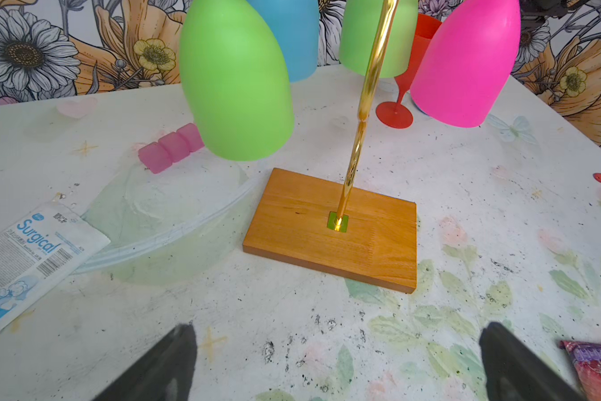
Must the end effector translate rightward to align with the small pink block located at x=155, y=157?

no

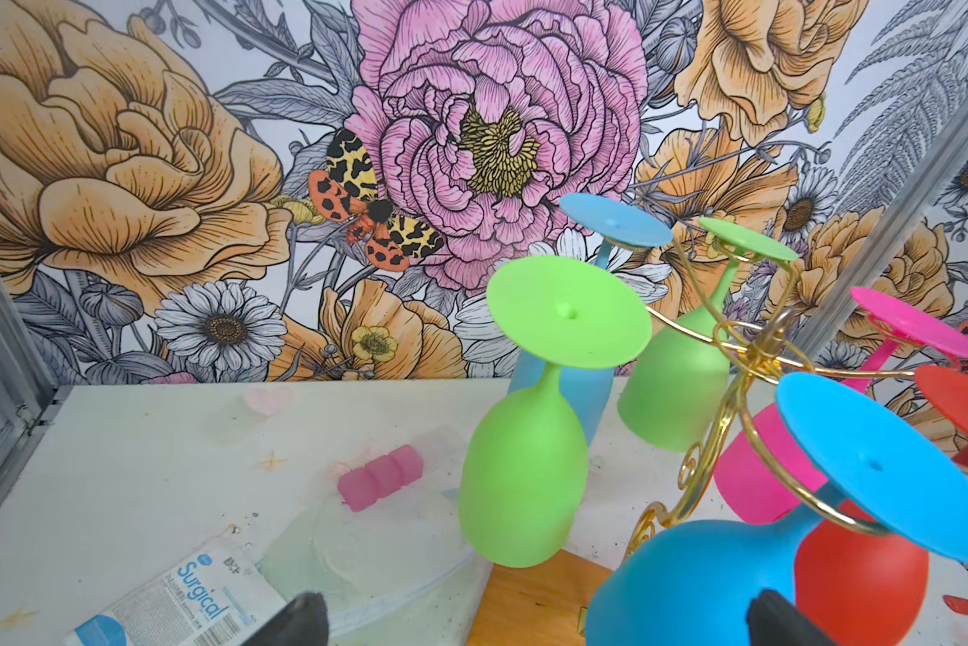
Must the end effector translate rightward to align with the small pink block located at x=359, y=489?

no

